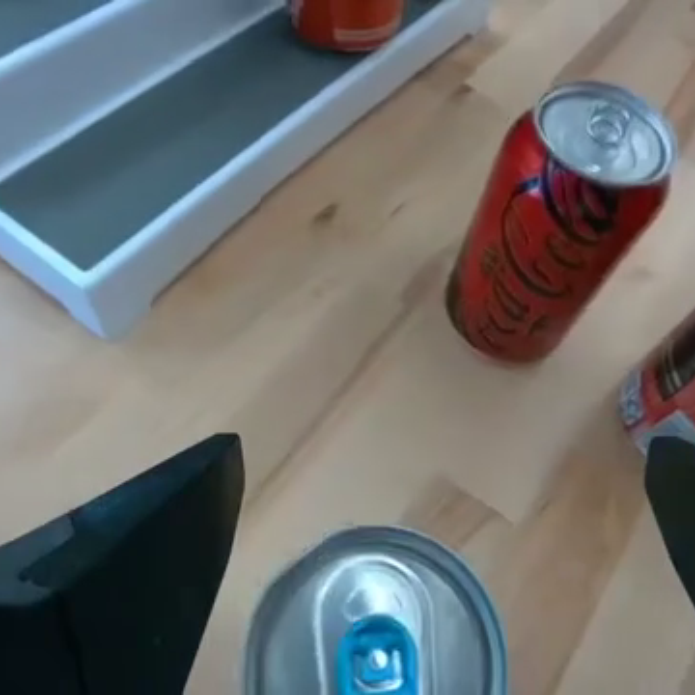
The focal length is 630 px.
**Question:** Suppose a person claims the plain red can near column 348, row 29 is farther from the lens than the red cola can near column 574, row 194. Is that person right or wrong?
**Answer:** Right.

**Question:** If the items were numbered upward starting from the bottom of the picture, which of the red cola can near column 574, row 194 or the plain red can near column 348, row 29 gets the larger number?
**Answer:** The plain red can.

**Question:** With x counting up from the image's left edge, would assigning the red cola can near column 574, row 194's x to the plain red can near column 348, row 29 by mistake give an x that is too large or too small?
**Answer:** Too large.

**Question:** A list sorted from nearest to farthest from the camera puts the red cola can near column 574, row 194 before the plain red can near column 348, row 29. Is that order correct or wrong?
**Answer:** Correct.

